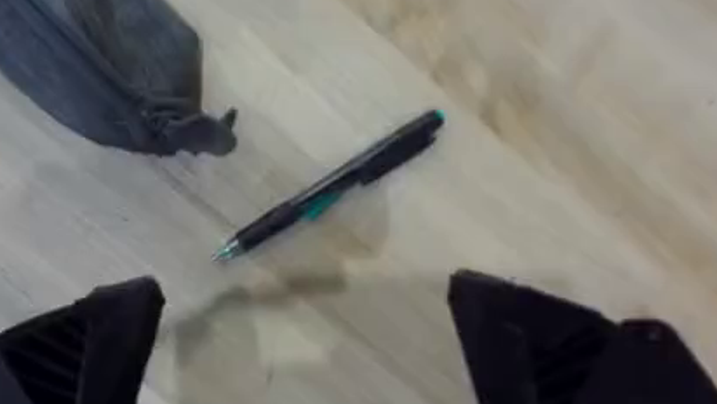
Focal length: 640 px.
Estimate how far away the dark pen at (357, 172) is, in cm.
34.2
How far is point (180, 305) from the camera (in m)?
0.344
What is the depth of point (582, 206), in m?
0.352
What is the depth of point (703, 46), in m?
0.355
